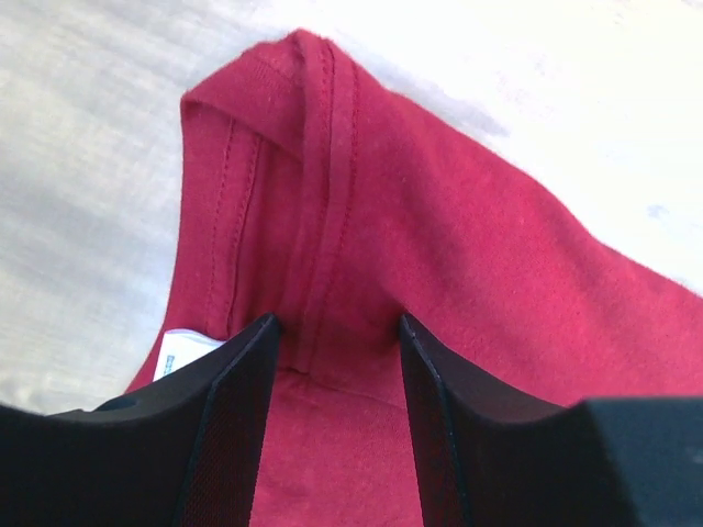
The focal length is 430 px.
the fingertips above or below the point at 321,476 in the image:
above
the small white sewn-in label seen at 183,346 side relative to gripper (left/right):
left
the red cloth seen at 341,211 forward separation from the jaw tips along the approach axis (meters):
0.02
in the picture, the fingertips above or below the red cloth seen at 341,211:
below
